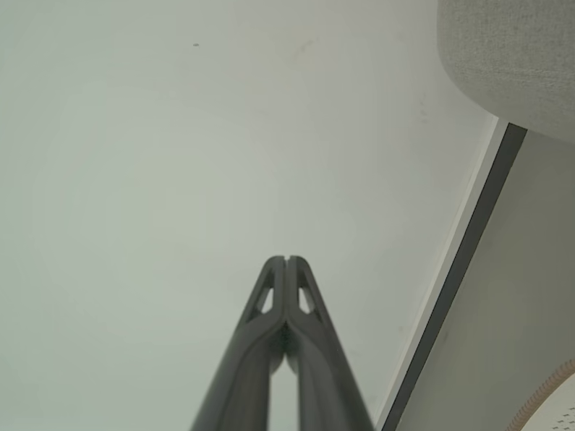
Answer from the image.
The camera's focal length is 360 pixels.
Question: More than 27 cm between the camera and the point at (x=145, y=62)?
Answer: Yep.

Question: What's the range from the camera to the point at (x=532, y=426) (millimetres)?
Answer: 404 mm.

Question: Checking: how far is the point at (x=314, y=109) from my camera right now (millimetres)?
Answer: 616 mm.

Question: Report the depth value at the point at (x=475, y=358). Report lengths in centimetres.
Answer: 70.9 cm.

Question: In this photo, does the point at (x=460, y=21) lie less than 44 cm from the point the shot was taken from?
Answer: Yep.

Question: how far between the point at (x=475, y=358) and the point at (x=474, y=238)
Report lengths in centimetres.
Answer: 25.3 cm.

